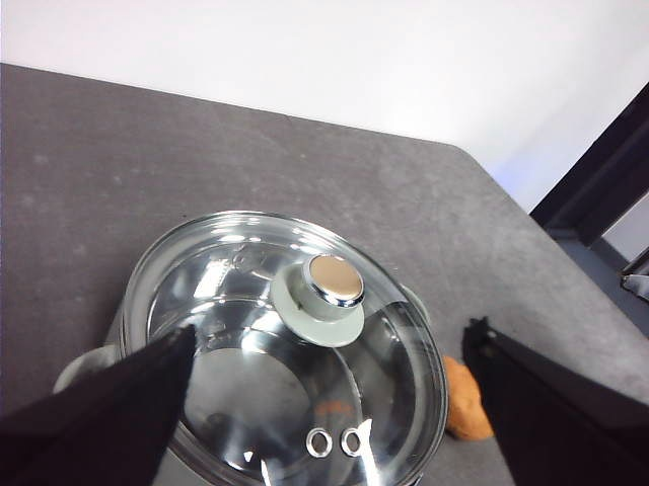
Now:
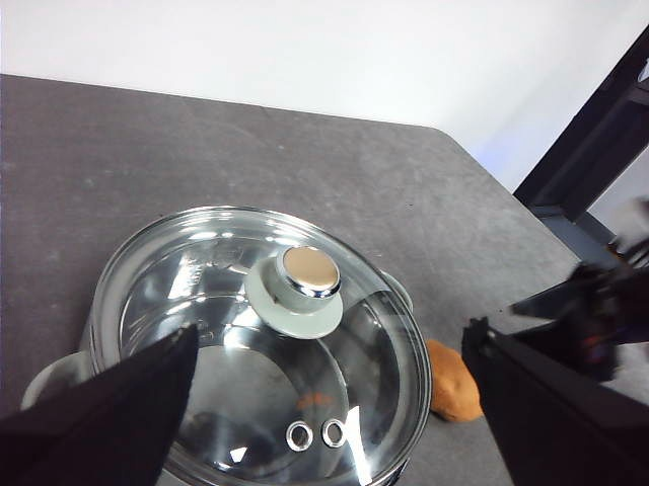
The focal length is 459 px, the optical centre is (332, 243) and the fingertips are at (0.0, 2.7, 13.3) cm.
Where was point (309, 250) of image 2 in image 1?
[335, 260]
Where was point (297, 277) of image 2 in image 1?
[322, 285]
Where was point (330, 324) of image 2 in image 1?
[352, 333]
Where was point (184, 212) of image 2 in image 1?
[213, 214]
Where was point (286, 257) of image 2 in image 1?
[312, 265]
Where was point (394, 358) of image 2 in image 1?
[411, 371]
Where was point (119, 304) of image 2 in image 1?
[148, 300]
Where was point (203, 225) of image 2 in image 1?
[231, 228]
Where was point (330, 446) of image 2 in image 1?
[348, 454]
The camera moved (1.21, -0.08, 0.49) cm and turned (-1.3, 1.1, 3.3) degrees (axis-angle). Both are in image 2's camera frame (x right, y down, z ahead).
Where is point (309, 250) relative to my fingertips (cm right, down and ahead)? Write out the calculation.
In image 1: (335, 260)
Lens distortion: small
Without the rotation = (335, 260) rotated by (1.3, -1.1, -3.3) degrees = (327, 250)
Parallax in x = 327 − 309 = 18 px
Pixels from centre = 327 − 332 = -5 px
Depth = (focal length × move right − pixels from centre × move ahead) / parallax = (459 × 1.21 − (-5) × 0.49) / 18 = (555.39 − (-2.45)) / 18 = 557.84 / 18 = 31.0 cm
Right of the camera = (x − centre x) × depth / focal length = (309 − 332) × 31.0 / 459 = -1.6 cm
Down from the camera = (y − centre y) × depth / focal length = (250 − 243) × 31.0 / 459 = 0.5 cm
Offset = (right, down, depth) − fingertips = (-1.6, 0.5, 31.0) − (0.0, 2.7, 13.3) = (-1.6, -2.2, 17.7) cm
Between the fingers? no
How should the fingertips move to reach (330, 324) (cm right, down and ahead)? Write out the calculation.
In image 1: (352, 333)
Lens distortion: small
Without the rotation = (352, 333) rotated by (1.3, -1.1, -3.3) degrees = (348, 321)
Parallax in x = 348 − 330 = 18 px
Pixels from centre = 348 − 332 = 16 px
Depth = (focal length × move right − pixels from centre × move ahead) / parallax = (459 × 1.21 − 16 × 0.49) / 18 = (555.39 − 7.84) / 18 = 547.55 / 18 = 30.4 cm
Right of the camera = (x − centre x) × depth / focal length = (330 − 332) × 30.4 / 459 = -0.1 cm
Down from the camera = (y − centre y) × depth / focal length = (324 − 243) × 30.4 / 459 = 5.4 cm
Offset = (right, down, depth) − fingertips = (-0.1, 5.4, 30.4) − (0.0, 2.7, 13.3) = (-0.1, 2.7, 17.1) cm
Between the fingers? no
